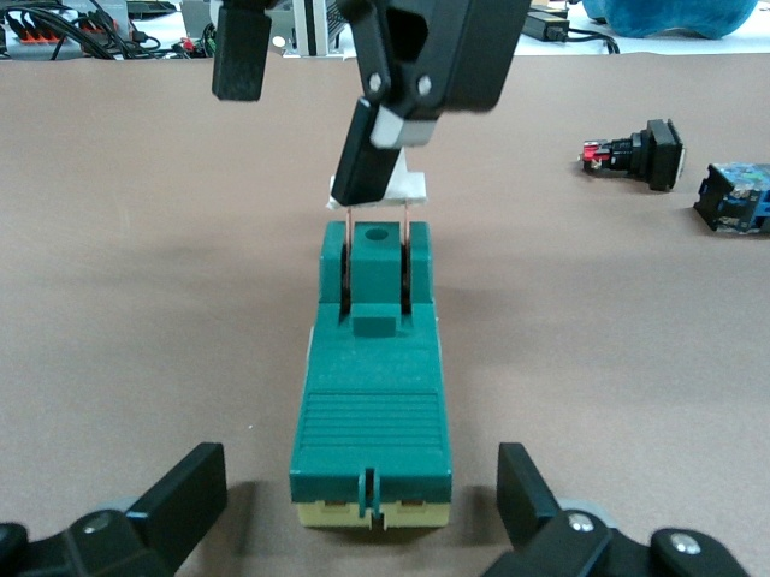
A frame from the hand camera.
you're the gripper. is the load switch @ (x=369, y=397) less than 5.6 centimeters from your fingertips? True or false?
True.
